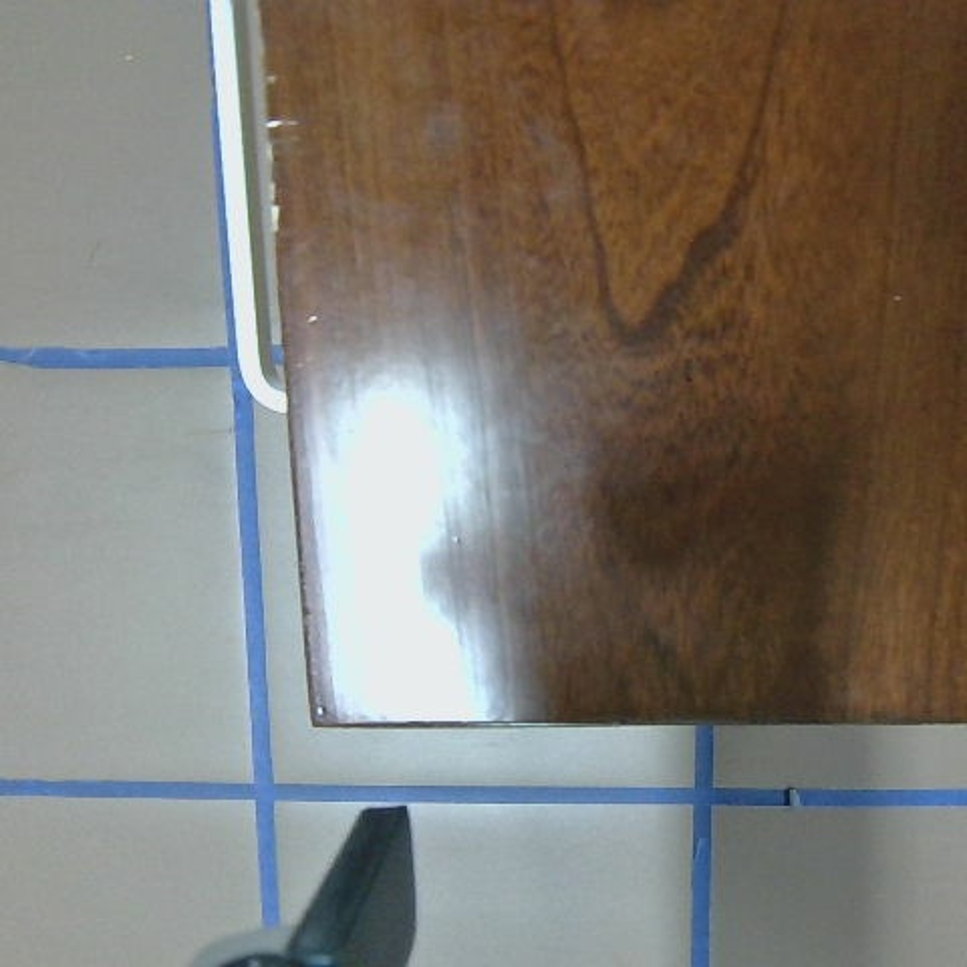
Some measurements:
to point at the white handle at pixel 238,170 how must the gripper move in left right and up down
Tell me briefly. Translate 14.1 cm left and 14.6 cm up.
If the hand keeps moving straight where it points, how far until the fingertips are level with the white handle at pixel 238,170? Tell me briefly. That'd be 16.9 cm.
